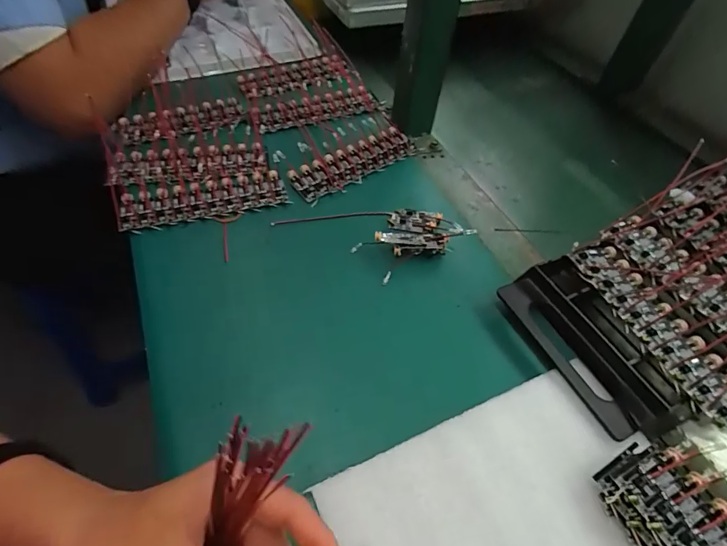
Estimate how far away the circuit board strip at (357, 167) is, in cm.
45.7
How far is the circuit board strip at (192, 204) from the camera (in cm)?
40.8
